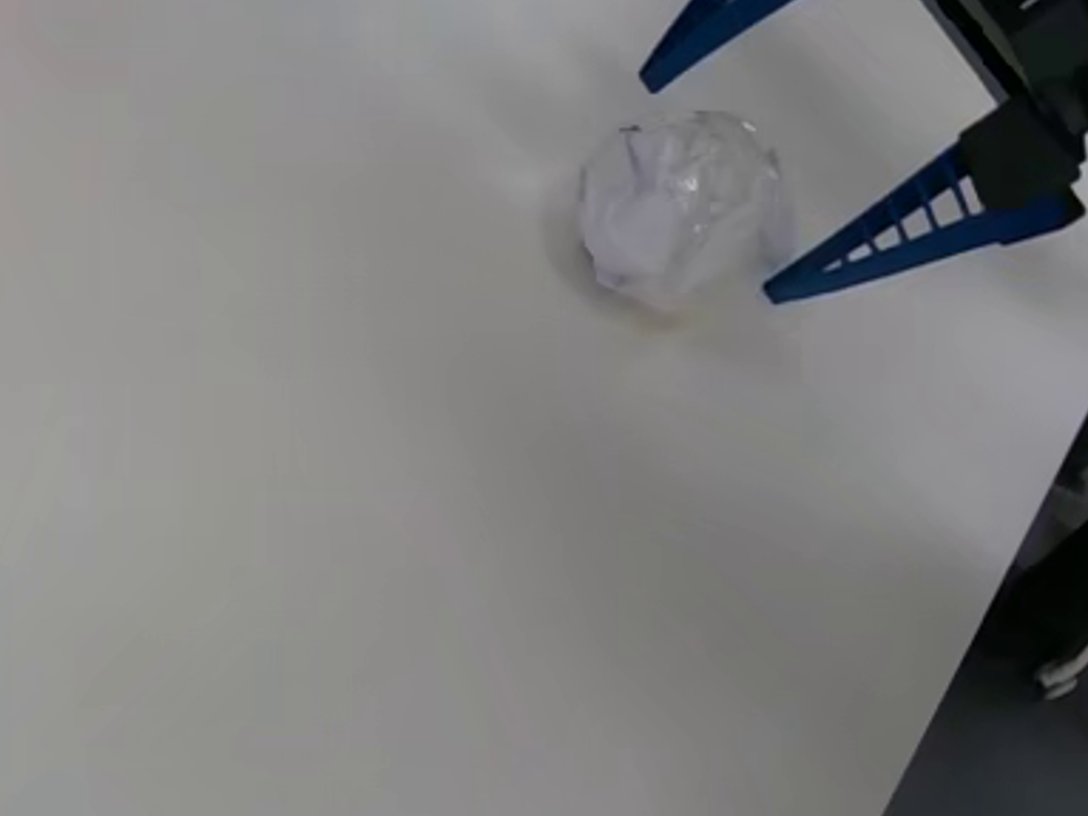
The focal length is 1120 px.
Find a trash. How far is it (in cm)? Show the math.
Location: (671, 203)
Opposite edges: (657, 117), (702, 287)
Apparent size = √((702 - 657)² + (287 - 117)²) = 176 px
Physical size ≈ 6.1 cm
Depth = focal length × physical size / apparent size = 1120 × 6.1 / 176 = 38.8 cm
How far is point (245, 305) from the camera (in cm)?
31.7
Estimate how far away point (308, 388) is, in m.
0.313
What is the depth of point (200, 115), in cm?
34.7
